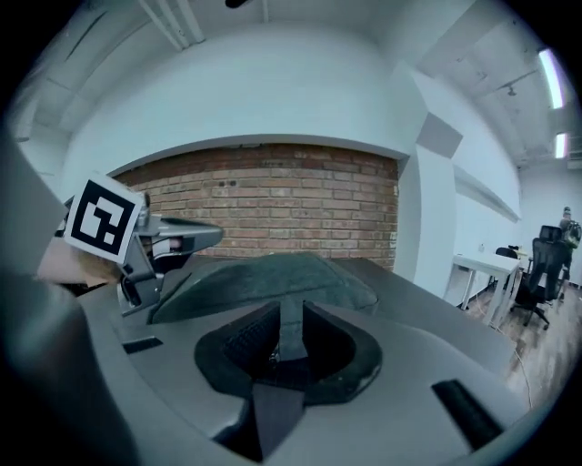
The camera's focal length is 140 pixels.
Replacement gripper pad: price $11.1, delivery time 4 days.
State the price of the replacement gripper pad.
The replacement gripper pad costs $11.1.

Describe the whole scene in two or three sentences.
A fisheye view from a gripper shows a grey tabletop with a dark, soft-looking greenish object lying on it, and a second gripper carrying a black-and-white square marker at the left. Behind the table is a pale wall with an inset section of exposed brick. On the right, the room extends back to a white table, dark seating and bright ceiling lights.

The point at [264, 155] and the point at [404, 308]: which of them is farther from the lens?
point at [264, 155]

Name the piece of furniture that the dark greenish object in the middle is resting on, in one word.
Table

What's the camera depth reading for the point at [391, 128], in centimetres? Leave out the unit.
60.6

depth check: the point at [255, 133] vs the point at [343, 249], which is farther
point at [343, 249]

